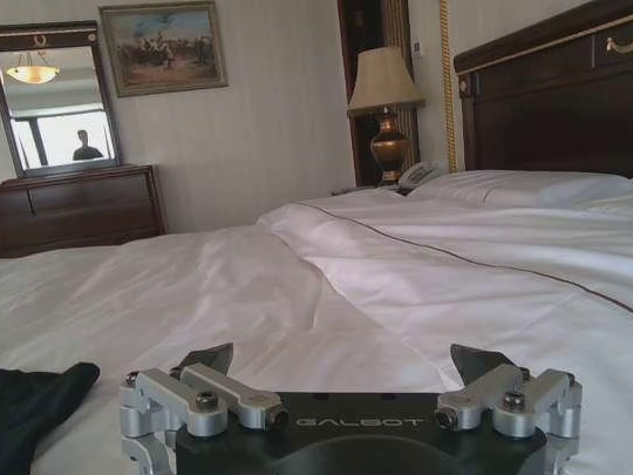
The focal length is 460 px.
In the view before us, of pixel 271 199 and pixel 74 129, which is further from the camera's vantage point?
pixel 271 199

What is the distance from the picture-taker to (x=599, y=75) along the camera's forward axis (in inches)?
55.93

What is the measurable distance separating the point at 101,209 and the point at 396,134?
6.374 ft

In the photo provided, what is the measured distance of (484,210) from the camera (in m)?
0.868

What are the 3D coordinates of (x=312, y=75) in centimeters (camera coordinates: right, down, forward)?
(-3.1, -129.8, 370.3)

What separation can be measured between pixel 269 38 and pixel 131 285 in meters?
3.054

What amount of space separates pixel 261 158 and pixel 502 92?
219.7 centimetres

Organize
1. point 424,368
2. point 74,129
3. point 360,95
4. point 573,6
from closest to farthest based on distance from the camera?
1. point 424,368
2. point 573,6
3. point 360,95
4. point 74,129

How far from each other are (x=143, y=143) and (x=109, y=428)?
3.298 meters

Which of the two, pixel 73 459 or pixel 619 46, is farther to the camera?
pixel 619 46

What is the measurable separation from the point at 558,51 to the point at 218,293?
1434mm

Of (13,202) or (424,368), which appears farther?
(13,202)

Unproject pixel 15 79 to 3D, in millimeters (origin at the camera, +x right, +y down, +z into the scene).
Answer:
(-2052, -1082, 3151)

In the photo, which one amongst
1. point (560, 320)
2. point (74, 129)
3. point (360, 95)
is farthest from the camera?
point (74, 129)

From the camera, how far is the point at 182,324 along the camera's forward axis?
0.752 meters

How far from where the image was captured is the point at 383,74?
239.6 cm

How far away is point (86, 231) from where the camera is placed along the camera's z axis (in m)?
2.996

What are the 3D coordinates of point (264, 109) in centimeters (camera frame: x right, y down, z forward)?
(-41.1, -101.0, 365.2)

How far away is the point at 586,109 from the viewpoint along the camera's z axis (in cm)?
148.9

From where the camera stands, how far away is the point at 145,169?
119.69 inches

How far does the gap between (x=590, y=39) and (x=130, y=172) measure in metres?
2.617

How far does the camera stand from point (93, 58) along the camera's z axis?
10.671 ft

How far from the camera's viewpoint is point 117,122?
3.400 m
